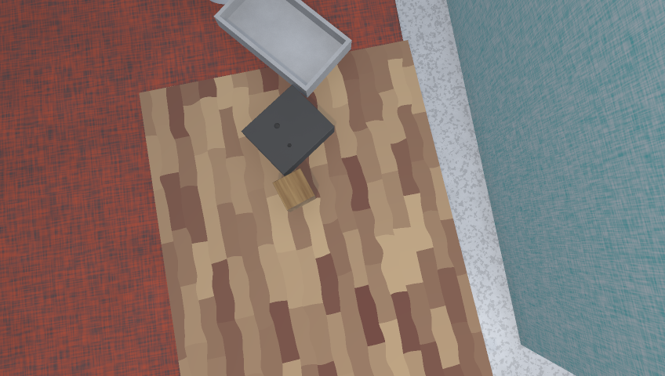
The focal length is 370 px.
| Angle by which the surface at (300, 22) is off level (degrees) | 0 |
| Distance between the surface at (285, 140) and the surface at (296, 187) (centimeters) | 6 |
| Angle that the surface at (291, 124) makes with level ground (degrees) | 0 |
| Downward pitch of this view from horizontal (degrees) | 82 |
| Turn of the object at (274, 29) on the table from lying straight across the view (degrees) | 40 |
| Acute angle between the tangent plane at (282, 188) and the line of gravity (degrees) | 90 |
